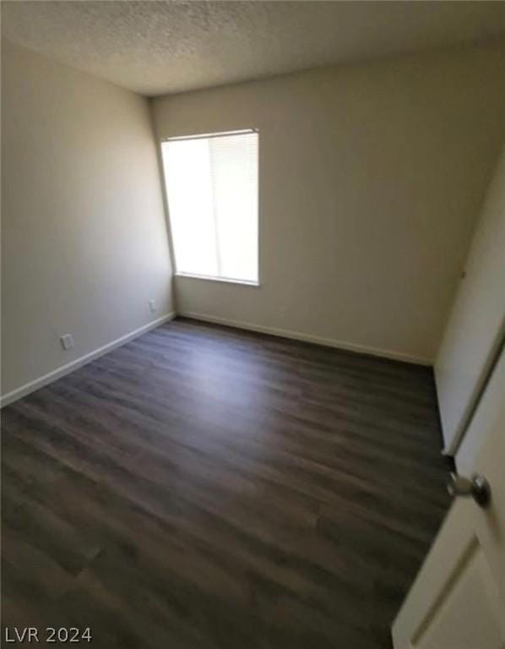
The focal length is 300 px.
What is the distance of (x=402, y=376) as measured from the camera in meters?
2.51

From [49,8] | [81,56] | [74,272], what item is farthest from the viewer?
[74,272]

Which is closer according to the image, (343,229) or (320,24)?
(320,24)

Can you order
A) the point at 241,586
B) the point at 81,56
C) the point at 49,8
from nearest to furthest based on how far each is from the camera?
the point at 241,586 < the point at 49,8 < the point at 81,56

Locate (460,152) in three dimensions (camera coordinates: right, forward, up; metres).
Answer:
(1.40, 2.03, 1.16)

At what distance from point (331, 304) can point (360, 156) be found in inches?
48.0

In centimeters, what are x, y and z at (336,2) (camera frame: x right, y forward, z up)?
(41, 146, 156)

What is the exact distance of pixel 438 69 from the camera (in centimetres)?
193

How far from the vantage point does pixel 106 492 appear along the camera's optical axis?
63.2 inches

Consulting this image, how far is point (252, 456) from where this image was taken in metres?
1.79

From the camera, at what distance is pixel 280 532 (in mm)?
1395

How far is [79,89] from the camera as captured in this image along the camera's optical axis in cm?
226

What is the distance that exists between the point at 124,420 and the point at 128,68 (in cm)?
252

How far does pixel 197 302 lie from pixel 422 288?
2319 mm

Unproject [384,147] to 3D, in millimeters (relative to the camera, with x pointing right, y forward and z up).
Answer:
(974, 2219, 1303)

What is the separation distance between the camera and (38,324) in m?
2.35

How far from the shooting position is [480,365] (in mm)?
1515

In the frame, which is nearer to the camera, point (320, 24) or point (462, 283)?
point (320, 24)

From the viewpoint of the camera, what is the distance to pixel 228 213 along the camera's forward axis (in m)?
2.99

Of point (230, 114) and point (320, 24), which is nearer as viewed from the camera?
point (320, 24)

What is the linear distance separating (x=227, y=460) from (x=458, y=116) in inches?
104

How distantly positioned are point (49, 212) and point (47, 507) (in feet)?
6.49

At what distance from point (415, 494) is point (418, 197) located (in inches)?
77.9
